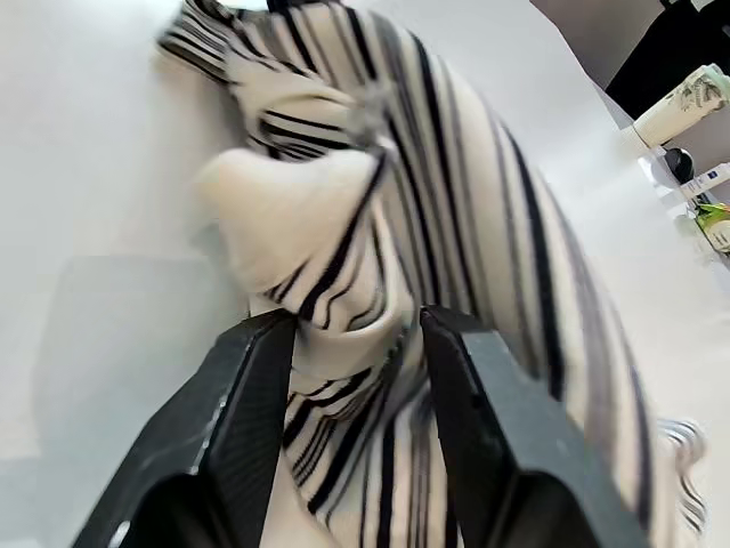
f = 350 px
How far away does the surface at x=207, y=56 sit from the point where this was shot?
14.6 cm
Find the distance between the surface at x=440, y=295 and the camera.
11.7 cm
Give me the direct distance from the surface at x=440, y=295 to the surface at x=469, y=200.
3.2 cm
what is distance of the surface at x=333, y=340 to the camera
9.3 cm
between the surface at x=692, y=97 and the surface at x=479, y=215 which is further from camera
The surface at x=692, y=97
